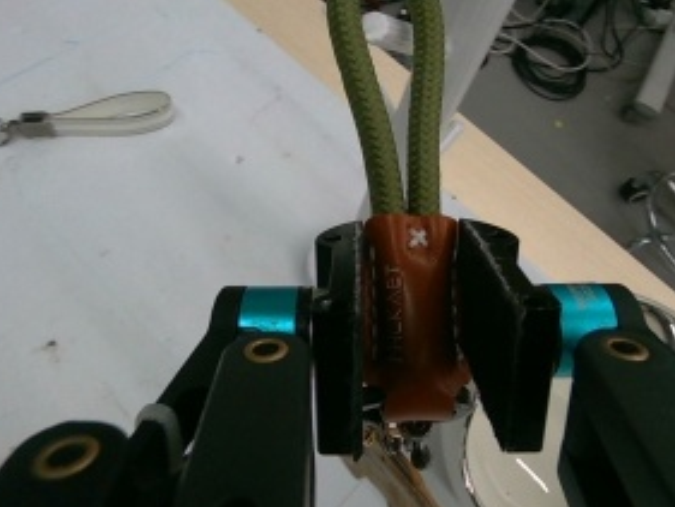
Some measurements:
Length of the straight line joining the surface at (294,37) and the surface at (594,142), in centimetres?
That's roughly 108.8 centimetres.
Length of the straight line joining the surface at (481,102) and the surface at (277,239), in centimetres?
That's roughly 109.2 centimetres.
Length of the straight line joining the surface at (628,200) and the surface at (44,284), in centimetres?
That's roughly 125.7 centimetres.
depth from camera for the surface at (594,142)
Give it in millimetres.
Around 1273 millimetres.
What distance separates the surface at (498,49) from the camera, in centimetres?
The depth is 136.2 centimetres.
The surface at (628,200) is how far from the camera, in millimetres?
1206 millimetres.
